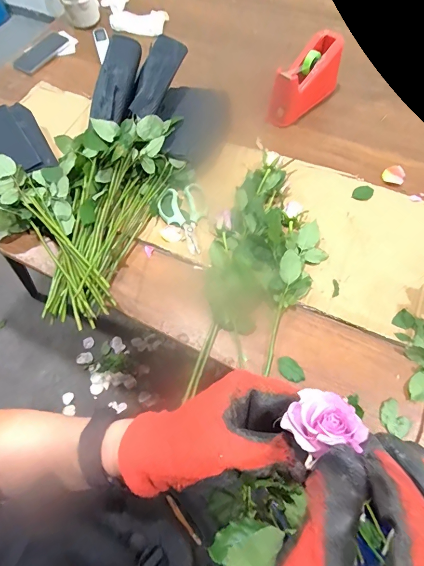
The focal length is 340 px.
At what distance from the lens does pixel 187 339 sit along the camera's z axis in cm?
56.8

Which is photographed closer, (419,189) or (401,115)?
(419,189)

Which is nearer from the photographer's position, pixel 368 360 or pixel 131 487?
pixel 131 487

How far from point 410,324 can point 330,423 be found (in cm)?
45.4

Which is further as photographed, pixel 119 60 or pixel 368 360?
pixel 119 60

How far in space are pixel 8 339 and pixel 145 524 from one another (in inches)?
50.18

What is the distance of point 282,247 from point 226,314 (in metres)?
0.155

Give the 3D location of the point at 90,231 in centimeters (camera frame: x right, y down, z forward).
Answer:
(-23.2, -9.8, 64.1)

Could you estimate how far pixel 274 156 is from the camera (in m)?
0.690

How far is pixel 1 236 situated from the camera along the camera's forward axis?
681mm

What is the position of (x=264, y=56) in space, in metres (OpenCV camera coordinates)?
(0.160, -0.686, 1.021)

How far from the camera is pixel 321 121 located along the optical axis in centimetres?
82.4

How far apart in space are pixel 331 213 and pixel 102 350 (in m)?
0.997

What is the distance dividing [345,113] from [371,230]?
37.8 cm

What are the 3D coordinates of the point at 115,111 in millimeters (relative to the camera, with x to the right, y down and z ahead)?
(-194, -345, 676)

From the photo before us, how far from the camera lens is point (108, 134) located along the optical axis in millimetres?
639

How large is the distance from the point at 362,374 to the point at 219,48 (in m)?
1.040

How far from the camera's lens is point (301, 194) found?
69.8 centimetres

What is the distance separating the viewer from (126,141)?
2.168ft

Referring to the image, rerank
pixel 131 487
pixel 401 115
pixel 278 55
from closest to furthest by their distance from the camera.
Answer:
1. pixel 131 487
2. pixel 401 115
3. pixel 278 55

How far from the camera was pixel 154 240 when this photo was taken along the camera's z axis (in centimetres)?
65.7

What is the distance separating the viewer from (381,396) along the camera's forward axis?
1.697ft

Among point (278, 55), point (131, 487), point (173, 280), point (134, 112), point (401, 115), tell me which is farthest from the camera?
point (278, 55)
